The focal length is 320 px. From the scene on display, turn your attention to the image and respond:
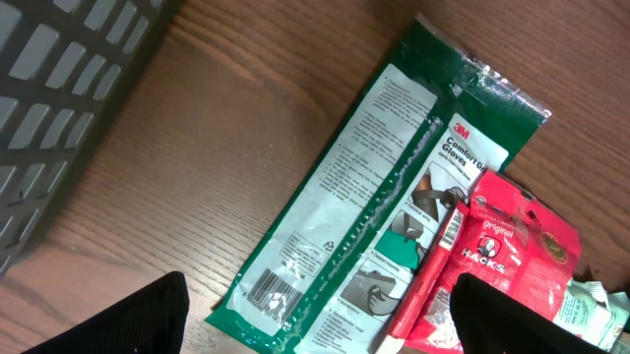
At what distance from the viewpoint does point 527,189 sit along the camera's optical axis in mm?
288

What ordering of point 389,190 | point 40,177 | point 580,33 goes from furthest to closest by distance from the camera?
1. point 580,33
2. point 389,190
3. point 40,177

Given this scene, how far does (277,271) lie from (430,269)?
124 millimetres

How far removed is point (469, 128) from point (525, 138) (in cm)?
5.0

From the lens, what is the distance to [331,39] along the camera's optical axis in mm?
271

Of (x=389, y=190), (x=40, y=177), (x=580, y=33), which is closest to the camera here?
(x=40, y=177)

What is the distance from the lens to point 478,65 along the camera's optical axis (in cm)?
26.6

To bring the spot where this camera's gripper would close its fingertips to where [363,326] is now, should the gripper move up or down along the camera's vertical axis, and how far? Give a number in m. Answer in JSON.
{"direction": "down", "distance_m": 0.089}

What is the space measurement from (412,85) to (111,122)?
25.0cm

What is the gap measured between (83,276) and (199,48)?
0.213m

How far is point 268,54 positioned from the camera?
0.267m

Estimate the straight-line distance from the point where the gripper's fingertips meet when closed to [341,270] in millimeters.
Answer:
170

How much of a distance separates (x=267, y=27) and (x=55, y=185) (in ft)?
0.651

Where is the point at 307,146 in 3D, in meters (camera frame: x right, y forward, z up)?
(-0.008, 0.272, 0.027)

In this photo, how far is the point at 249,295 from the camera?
259 millimetres

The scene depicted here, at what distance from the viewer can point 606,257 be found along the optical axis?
29.7cm

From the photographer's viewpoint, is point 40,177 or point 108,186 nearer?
point 40,177

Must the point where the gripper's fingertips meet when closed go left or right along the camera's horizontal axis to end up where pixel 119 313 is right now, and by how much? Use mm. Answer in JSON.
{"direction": "left", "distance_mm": 42}

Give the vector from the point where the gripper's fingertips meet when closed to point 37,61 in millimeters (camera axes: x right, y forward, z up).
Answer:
(-125, 48, 86)

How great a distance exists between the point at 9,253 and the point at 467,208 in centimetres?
33.9

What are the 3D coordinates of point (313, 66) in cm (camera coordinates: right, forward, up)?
(-0.3, 27.0, 9.4)

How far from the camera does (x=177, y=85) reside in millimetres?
263

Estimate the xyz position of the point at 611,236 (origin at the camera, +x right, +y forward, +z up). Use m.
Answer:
(0.276, 0.297, -0.056)

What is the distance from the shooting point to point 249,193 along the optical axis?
0.271 metres

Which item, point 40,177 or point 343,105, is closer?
point 40,177

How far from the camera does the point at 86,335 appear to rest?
60mm

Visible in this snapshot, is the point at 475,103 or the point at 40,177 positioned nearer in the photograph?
the point at 40,177
